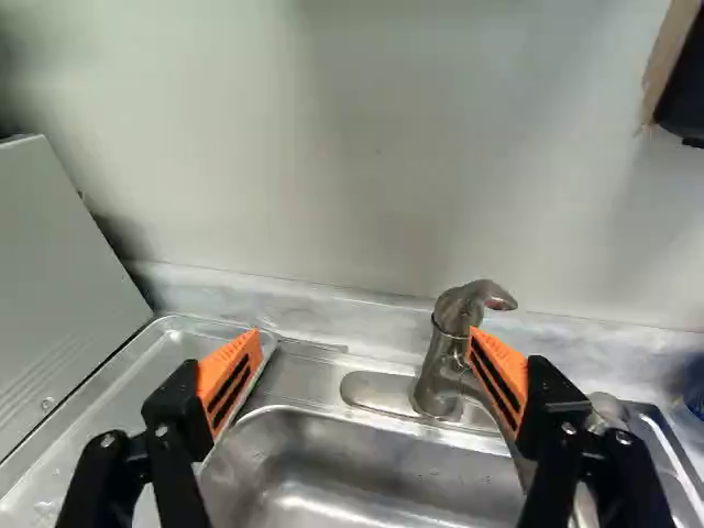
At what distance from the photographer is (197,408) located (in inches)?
4.30

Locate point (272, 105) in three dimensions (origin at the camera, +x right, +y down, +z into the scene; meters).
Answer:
(-0.098, -0.186, 0.280)

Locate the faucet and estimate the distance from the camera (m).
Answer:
[442, 369], 0.277 m

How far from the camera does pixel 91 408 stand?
1.145ft

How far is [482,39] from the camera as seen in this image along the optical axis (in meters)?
0.218

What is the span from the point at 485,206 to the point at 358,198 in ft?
0.495

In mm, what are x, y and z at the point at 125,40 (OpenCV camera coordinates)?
(-256, -255, 265)

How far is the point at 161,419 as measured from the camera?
9.8 cm

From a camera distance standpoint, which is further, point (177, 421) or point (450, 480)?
point (450, 480)

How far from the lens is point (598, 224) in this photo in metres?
0.287

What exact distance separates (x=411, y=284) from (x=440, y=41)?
0.273m

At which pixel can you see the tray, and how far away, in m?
[166,342], 0.448 m

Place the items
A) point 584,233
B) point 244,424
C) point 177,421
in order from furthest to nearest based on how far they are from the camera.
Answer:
1. point 244,424
2. point 584,233
3. point 177,421

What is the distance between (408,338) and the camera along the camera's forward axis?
41.0 cm

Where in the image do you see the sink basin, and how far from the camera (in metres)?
(331, 463), 0.400 metres

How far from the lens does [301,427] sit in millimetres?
373

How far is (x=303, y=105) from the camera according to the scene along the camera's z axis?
27.5cm

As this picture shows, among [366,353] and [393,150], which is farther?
[366,353]

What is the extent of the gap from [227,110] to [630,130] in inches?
16.17

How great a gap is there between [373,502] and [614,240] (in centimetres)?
50.0
